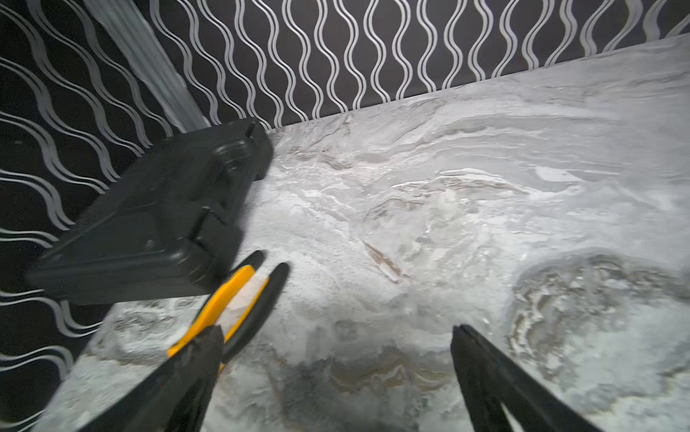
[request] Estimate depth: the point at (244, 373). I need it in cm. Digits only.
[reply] 18.1
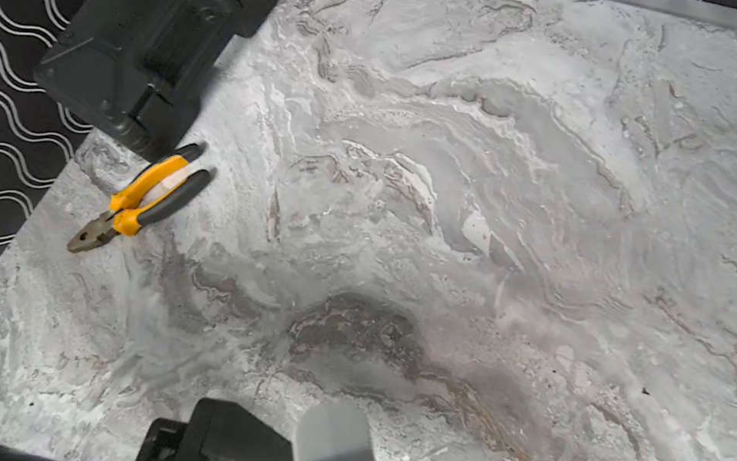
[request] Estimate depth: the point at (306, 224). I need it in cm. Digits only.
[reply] 46.5
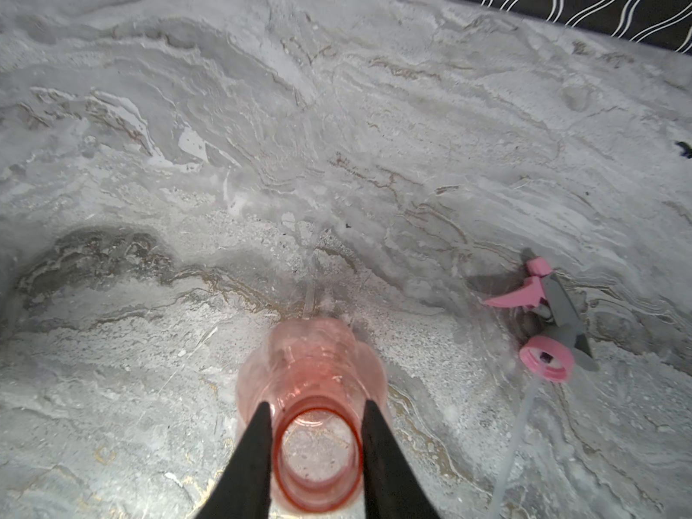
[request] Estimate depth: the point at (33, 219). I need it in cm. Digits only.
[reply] 21.7
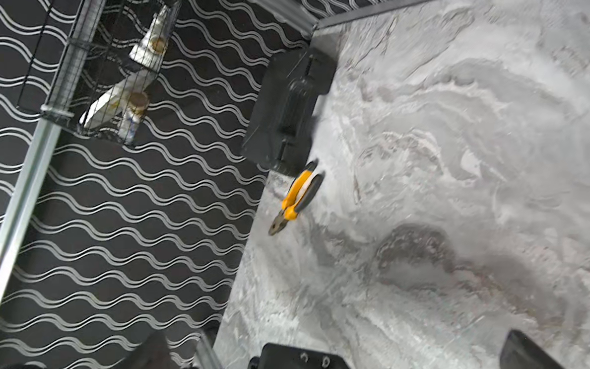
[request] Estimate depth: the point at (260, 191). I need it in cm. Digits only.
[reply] 84.8
